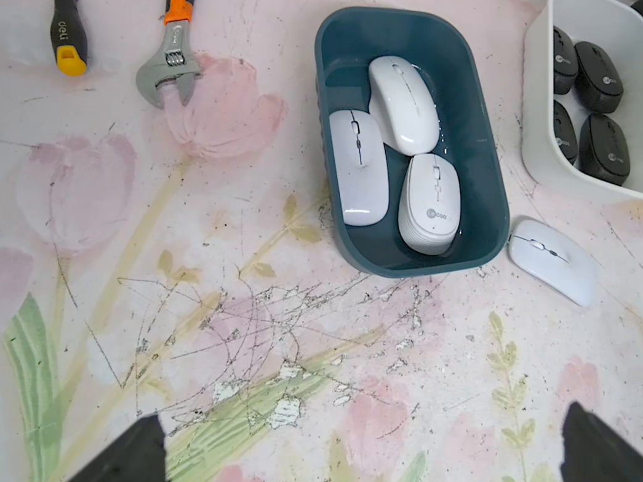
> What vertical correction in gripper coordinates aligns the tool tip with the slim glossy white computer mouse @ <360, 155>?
Down: 5.1cm
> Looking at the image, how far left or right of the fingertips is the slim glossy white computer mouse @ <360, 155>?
Left: 0.6cm
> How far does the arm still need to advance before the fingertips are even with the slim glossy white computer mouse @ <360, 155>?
31.2cm
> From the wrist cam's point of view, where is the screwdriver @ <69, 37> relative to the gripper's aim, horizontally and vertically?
Left: 25.2cm, up: 4.9cm
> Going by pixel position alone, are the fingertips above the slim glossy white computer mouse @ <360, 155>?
No
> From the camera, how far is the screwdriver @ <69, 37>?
35.1cm
